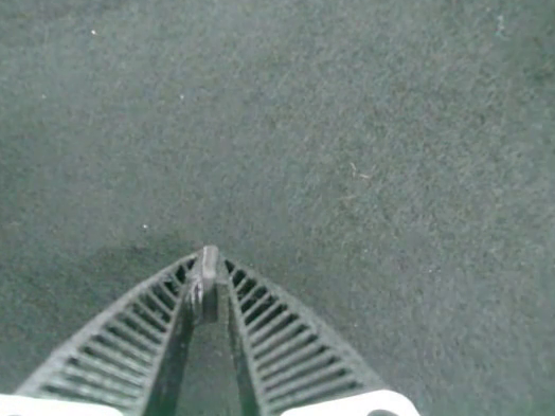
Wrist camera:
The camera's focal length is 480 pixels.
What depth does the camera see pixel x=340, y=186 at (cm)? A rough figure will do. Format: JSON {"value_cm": 14}
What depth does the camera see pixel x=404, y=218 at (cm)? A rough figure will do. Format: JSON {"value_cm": 14}
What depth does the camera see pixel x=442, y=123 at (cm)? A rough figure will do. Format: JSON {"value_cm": 14}
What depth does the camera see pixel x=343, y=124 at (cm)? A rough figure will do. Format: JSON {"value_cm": 14}
